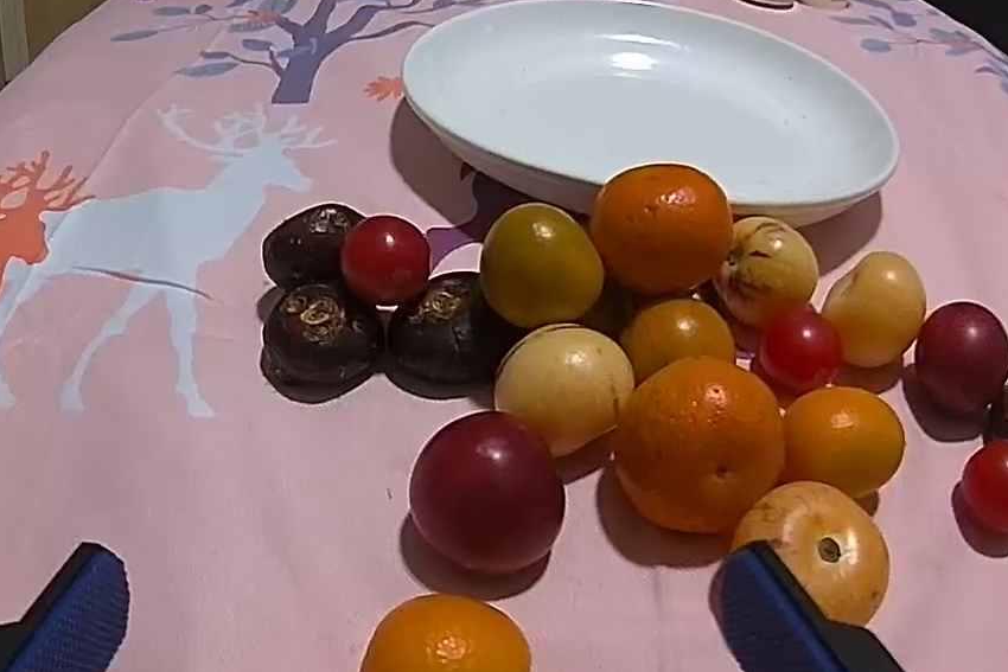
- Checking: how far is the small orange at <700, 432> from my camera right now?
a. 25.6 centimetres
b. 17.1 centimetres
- b. 17.1 centimetres
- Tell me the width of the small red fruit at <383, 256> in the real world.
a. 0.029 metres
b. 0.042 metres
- a. 0.029 metres
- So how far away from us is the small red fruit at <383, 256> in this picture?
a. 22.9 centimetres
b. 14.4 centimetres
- a. 22.9 centimetres
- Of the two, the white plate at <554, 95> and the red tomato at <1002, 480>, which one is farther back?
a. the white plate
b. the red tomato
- a. the white plate
